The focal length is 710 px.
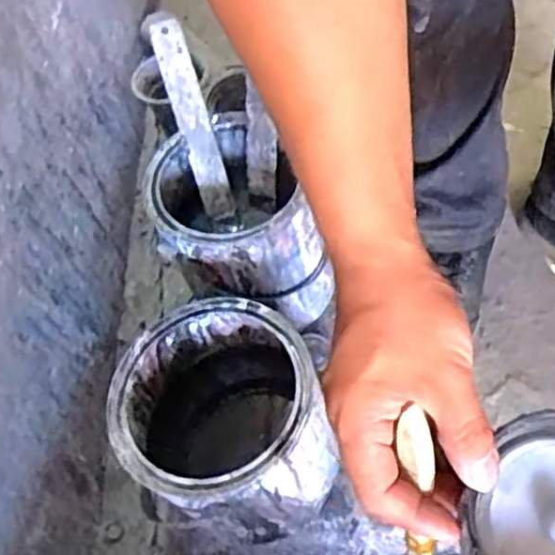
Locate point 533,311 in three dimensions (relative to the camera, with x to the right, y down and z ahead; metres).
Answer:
(0.299, 0.039, 0.797)

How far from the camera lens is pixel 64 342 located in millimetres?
733

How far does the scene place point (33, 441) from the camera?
642 millimetres

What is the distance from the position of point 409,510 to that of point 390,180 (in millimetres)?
148

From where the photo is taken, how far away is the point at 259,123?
2.426 ft

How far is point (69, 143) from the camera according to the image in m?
0.79

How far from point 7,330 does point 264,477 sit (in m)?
0.24

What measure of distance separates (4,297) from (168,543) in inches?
11.88

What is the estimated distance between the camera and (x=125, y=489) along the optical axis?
2.596 feet

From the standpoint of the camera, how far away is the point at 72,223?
2.566 ft

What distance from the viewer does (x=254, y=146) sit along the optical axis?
2.457 ft

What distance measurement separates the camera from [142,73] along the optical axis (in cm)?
95.3

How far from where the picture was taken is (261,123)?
73.9 centimetres

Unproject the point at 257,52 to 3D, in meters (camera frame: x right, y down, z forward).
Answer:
(-0.008, -0.104, 0.325)

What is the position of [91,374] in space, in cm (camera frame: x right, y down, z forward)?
(-18.9, 9.9, 78.7)

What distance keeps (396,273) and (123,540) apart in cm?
55.2
